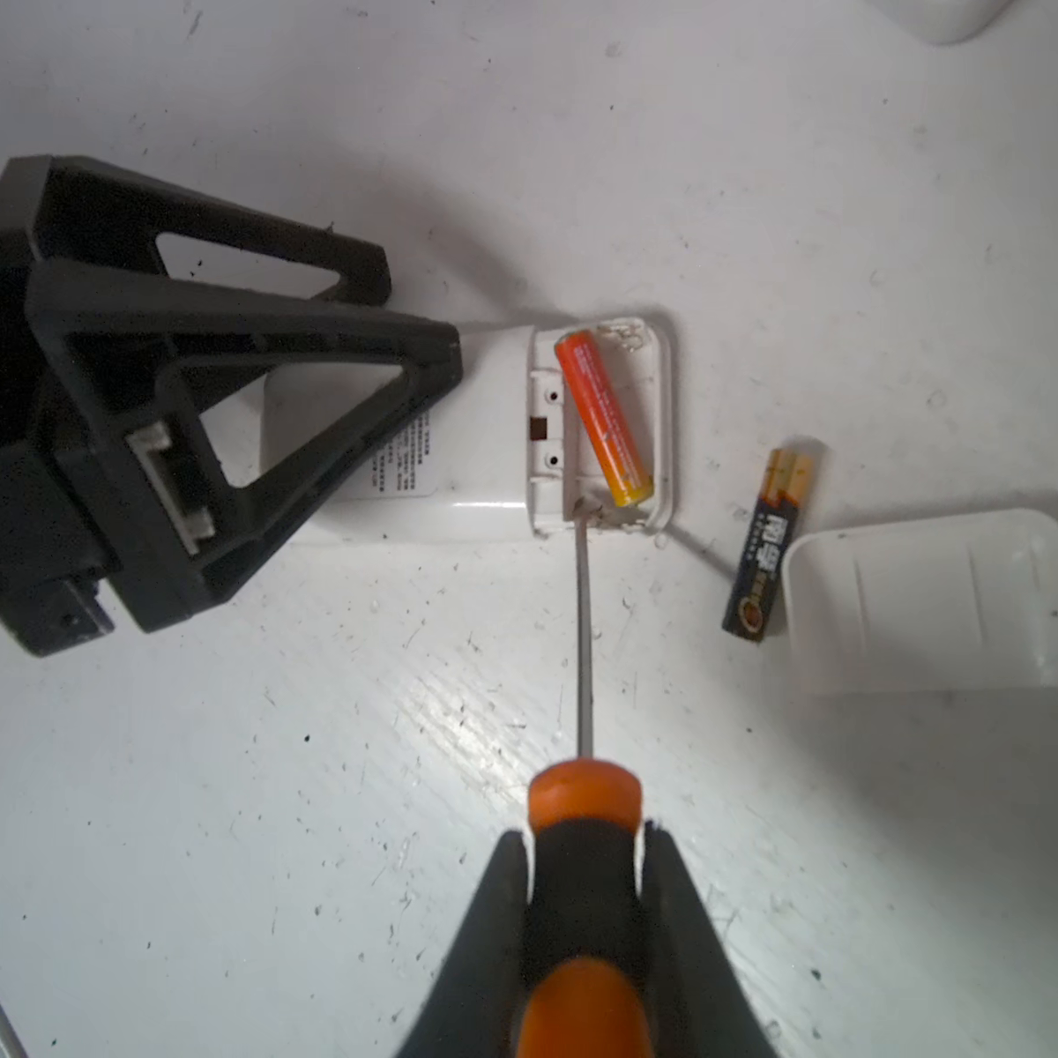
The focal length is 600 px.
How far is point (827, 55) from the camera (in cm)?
15.1
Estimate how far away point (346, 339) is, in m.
0.13
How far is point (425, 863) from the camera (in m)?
0.17
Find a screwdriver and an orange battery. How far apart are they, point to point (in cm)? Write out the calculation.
Screwdriver: at (585, 942), depth ≈ 7.0 cm
Orange battery: at (580, 358), depth ≈ 14.9 cm
Offset across the image ≈ 8.4 cm
Depth offset = 14.9 − 7.0 = 7.9 cm
Straight-line distance = √(offset across the image² + depth offset²) = √(8.4² + 7.9²) = 11.5 cm
